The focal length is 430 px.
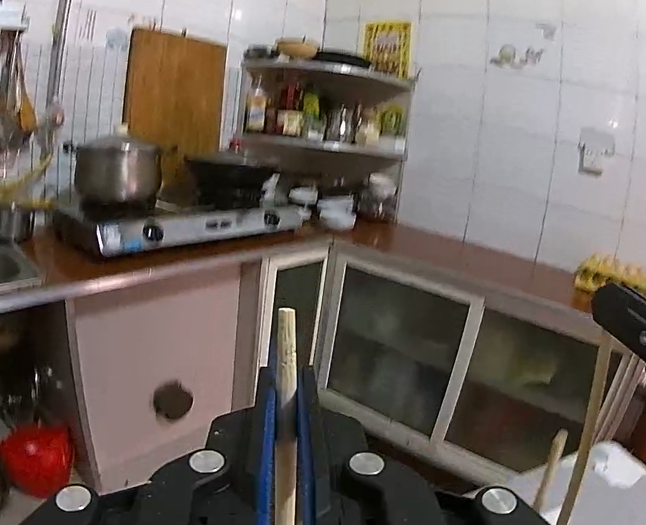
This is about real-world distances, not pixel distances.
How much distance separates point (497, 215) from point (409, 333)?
685mm

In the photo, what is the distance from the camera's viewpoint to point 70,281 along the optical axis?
0.762m

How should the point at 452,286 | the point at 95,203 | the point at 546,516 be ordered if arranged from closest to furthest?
the point at 546,516 → the point at 95,203 → the point at 452,286

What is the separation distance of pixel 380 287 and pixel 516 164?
0.792 meters

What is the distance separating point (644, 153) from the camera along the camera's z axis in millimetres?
1257

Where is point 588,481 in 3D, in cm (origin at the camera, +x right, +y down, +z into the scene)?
(32.1, 25.1, 38.6)

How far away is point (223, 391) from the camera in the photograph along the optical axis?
4.351ft

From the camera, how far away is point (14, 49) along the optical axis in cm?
88.9

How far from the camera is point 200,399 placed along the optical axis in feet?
4.065

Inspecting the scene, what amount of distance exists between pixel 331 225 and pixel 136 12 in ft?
3.533

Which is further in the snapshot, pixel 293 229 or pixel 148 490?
pixel 293 229

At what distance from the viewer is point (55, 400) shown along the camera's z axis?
931 mm

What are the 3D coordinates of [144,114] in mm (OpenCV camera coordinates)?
(-620, -529, 1353)

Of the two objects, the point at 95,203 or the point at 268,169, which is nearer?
the point at 95,203

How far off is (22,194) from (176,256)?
1.902ft

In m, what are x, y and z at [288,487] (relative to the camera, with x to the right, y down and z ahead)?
(-0.009, 0.064, 0.109)

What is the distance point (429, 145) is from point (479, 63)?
437 mm

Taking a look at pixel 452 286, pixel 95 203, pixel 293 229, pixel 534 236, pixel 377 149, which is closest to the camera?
pixel 95 203

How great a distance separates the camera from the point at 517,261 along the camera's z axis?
1.542 metres

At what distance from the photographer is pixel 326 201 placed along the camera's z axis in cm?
186.7

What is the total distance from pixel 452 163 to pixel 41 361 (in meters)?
1.686

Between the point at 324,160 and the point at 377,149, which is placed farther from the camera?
the point at 324,160

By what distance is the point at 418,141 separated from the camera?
72.18 inches
